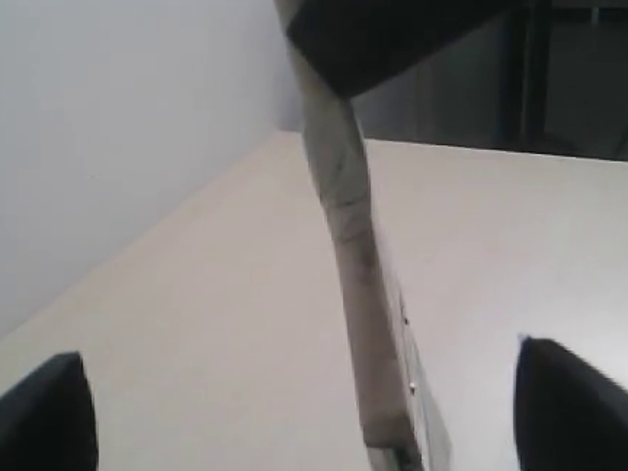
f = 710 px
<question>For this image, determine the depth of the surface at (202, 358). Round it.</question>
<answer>Approx. 57cm</answer>
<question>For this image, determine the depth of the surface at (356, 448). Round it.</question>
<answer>Approx. 47cm</answer>
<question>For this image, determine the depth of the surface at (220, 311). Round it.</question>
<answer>Approx. 62cm</answer>
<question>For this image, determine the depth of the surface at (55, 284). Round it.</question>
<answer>Approx. 67cm</answer>
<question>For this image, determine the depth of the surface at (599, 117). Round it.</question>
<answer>Approx. 277cm</answer>
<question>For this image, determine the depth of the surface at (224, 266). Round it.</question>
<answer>Approx. 69cm</answer>
